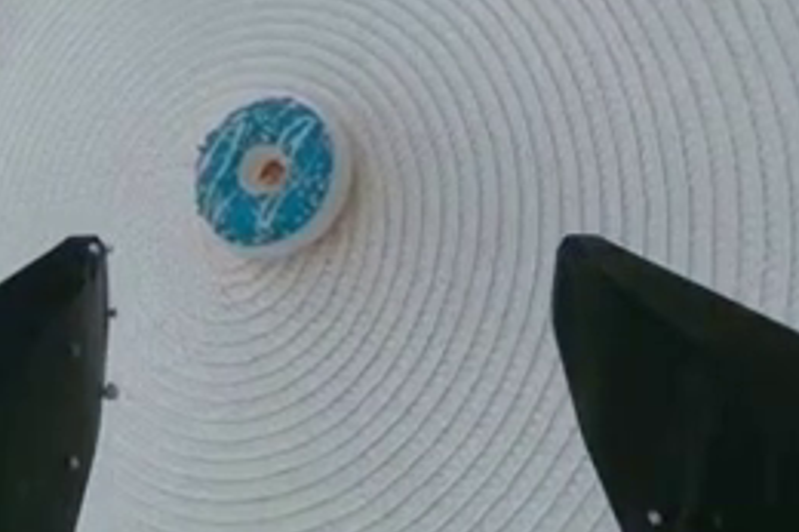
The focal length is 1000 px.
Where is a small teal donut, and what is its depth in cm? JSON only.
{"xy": [271, 170], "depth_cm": 29.6}
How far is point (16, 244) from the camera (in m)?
0.37
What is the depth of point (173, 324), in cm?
32.2
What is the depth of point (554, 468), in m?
0.25
